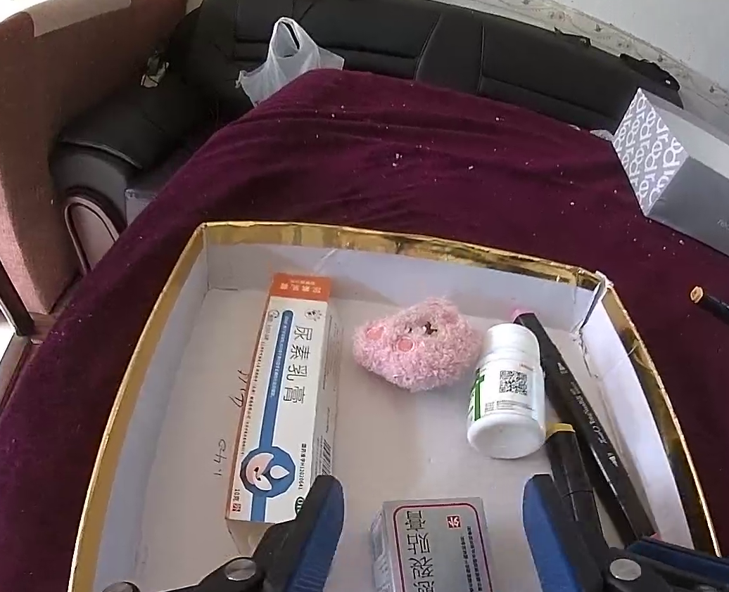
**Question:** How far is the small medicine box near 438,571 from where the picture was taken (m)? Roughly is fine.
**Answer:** 0.10 metres

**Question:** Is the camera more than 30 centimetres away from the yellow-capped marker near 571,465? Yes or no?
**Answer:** no

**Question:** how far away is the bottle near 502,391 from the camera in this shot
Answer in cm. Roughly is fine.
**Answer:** 16 centimetres

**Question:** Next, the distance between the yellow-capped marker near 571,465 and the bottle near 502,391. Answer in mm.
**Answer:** 46 millimetres

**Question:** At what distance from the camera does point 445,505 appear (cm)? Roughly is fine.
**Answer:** 12 centimetres

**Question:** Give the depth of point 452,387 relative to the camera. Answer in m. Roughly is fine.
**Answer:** 0.19 metres

